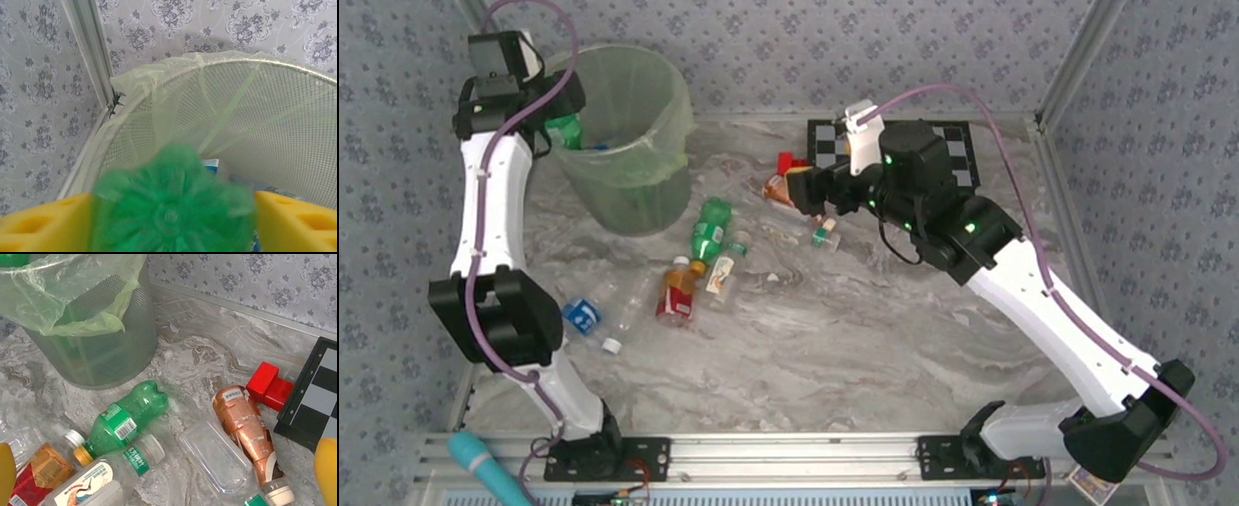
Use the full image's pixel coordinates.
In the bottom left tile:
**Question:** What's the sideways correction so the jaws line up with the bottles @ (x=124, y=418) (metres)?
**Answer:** 0.055 metres to the left

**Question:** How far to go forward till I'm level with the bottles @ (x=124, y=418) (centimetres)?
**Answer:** roughly 28.7 centimetres

